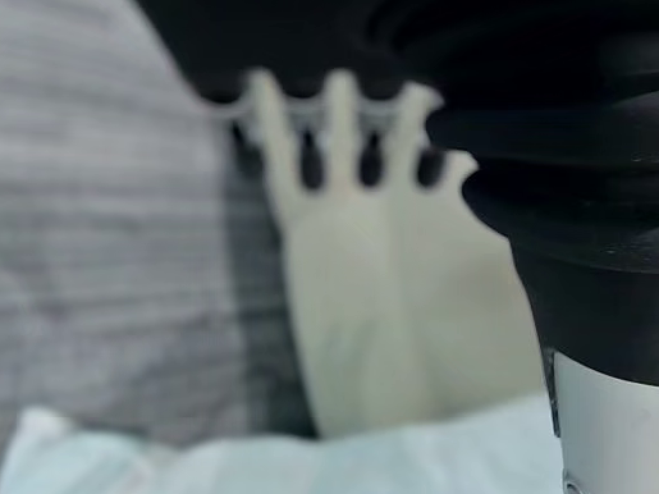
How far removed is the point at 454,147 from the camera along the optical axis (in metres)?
0.079

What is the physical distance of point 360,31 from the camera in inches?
3.75

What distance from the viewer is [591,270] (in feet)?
0.248

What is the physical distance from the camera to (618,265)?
0.066 metres

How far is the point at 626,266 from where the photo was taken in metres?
0.066

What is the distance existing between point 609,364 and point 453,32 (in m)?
0.076

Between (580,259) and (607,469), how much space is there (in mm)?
65

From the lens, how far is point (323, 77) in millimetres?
122

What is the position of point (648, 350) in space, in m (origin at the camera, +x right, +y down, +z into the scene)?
(0.064, 0.021, 0.077)

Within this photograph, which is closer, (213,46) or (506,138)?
(506,138)

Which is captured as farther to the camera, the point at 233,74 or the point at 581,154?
the point at 233,74

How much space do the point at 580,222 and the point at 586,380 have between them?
1.85 inches

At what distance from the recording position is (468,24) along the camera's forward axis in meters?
0.063

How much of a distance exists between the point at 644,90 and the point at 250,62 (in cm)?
10.0

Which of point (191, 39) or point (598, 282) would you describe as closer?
point (598, 282)

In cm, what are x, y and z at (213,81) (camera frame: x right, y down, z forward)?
(-3.8, -5.5, 13.7)

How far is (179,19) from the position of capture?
0.106 metres

